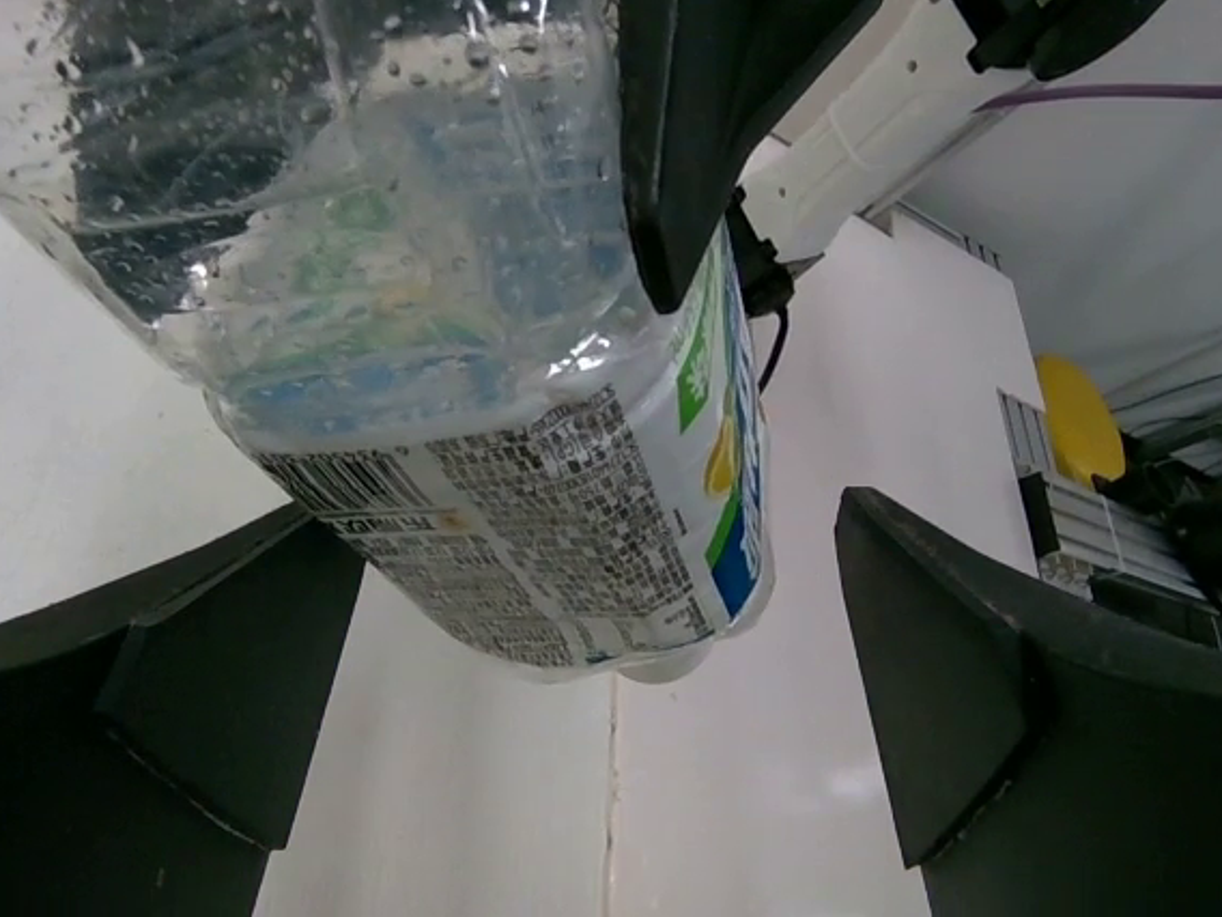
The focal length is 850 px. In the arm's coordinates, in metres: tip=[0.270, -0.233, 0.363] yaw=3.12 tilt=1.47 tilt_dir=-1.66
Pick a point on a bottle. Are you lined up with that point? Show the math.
Bottle: pixel (388, 315)
Where the gripper would land if lowered vertically: (223, 770)
Gap right in the image ≈ -0.053 m (as if seen from straight overhead; perspective puts the point's pixel right of the landing spot)
Gap up in the image ≈ -0.012 m (as if seen from straight overhead; perspective puts the point's pixel above the landing spot)
Image right, in the arm's axes = (cos(yaw), sin(yaw)) = (cos(3.12), sin(3.12)) = (-1.000, 0.022)
Image up, in the arm's axes = (-sin(yaw), cos(yaw)) = (-0.022, -1.000)
Move = gap right × image right + gap up × image up = -0.053 × (-1.000, 0.022) + (-0.012) × (-0.022, -1.000) = (0.053, 0.011) m
Target = tip + move = (0.270, -0.233) + (0.053, 0.011) = (0.323, -0.222) m
Distance to move = √(0.053² + 0.011²) = 0.054 m
Lined up (within 0.02 m)? 0.054 ≥ 0.02, so no
